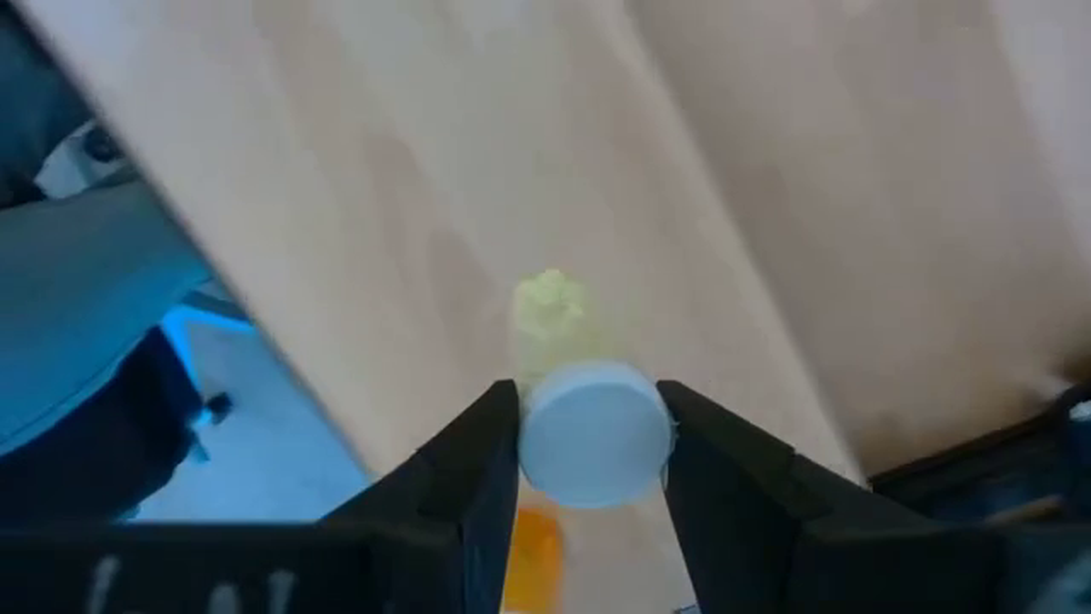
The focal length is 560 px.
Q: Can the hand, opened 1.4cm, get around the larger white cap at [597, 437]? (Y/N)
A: N.
